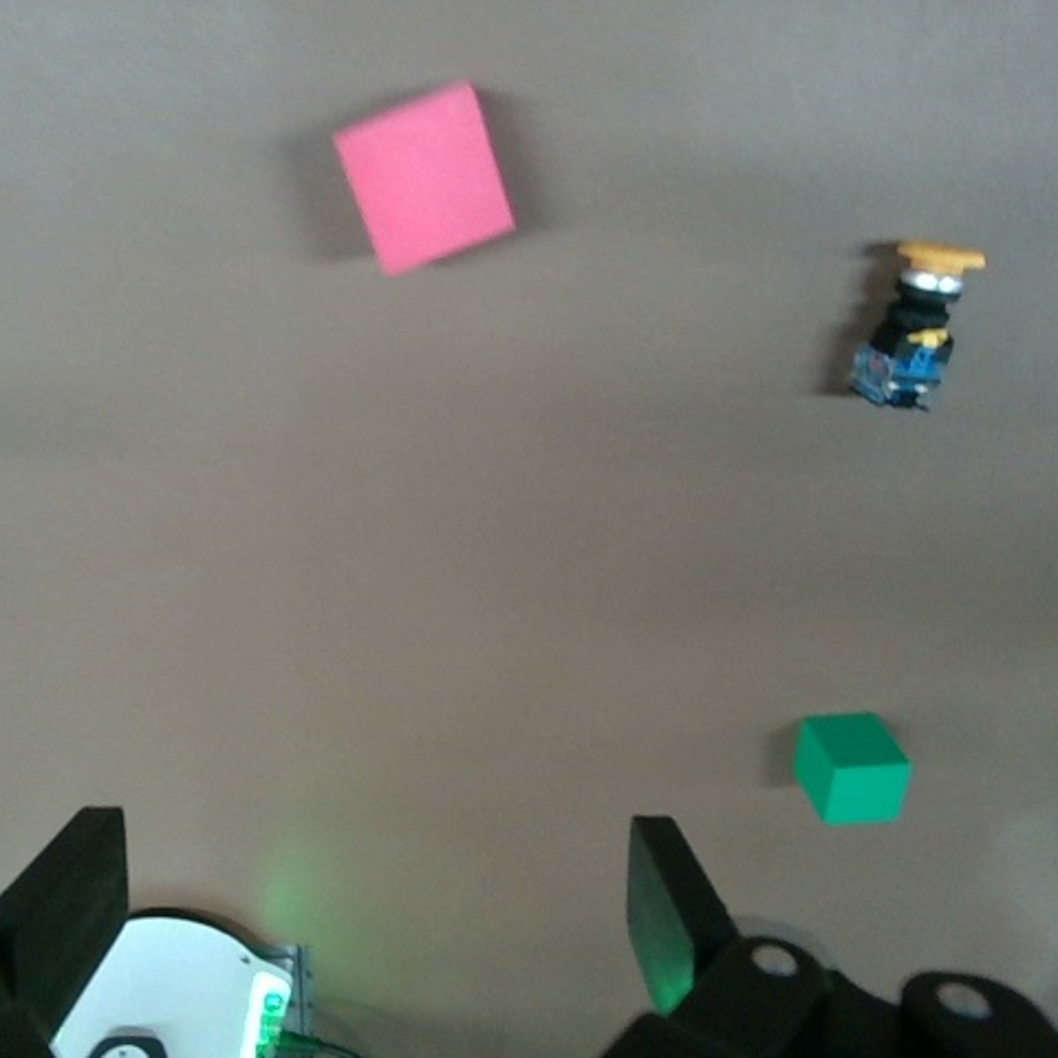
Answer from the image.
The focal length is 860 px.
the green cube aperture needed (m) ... 0.070
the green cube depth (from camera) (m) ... 0.534
